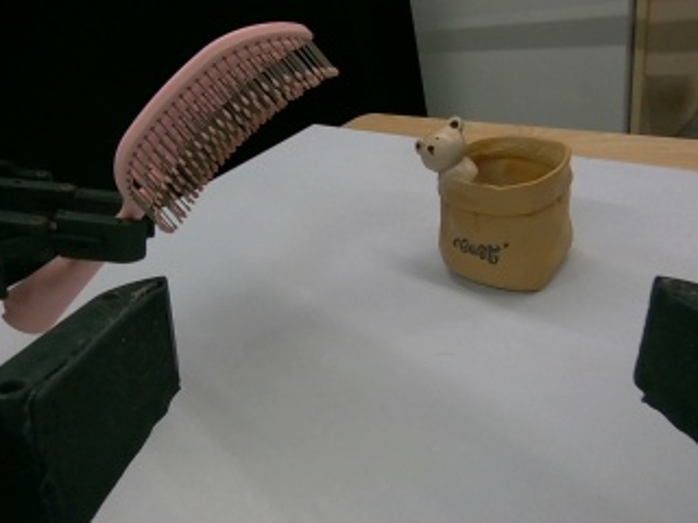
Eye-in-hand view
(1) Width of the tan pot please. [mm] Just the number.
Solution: 74
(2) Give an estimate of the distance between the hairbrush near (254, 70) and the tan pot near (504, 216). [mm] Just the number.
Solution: 152
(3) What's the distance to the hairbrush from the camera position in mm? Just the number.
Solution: 213
